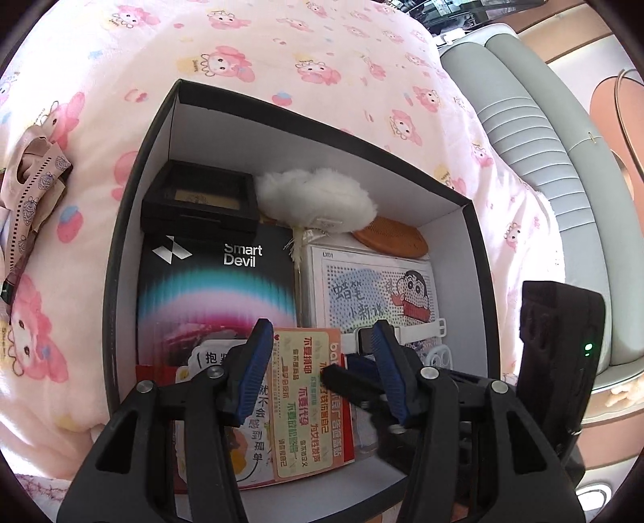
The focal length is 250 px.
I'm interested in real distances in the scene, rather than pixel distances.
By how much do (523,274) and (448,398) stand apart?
0.466m

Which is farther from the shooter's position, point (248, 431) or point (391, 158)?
point (391, 158)

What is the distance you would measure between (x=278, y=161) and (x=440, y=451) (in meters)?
0.174

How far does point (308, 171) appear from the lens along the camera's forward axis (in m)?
0.164

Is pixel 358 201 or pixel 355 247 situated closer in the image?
pixel 358 201

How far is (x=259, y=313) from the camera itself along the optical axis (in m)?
0.148

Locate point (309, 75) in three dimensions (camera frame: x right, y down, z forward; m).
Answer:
(-0.016, -0.273, 0.284)

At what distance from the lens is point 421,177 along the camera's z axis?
0.189 m

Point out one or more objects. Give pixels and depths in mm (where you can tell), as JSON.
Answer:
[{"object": "white fluffy cloud", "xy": [314, 201], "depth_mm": 160}, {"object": "small black tray", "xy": [199, 197]}, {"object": "patterned ribbon", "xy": [32, 177]}, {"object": "open black box", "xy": [121, 225], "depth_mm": 69}, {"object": "orange card", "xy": [306, 402], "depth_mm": 141}, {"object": "grey padded headboard", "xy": [523, 133]}]

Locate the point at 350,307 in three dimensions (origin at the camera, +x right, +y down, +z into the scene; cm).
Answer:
(2.4, 3.6, 19.4)

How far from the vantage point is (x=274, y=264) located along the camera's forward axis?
0.163 meters

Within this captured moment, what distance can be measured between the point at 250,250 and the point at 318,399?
0.108m

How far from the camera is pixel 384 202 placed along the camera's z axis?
223 millimetres

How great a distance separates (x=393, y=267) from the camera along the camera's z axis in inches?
9.06

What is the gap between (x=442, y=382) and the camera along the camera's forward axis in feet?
0.227

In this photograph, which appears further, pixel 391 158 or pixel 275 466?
pixel 391 158

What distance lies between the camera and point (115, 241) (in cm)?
6.5

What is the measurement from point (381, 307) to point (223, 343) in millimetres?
137
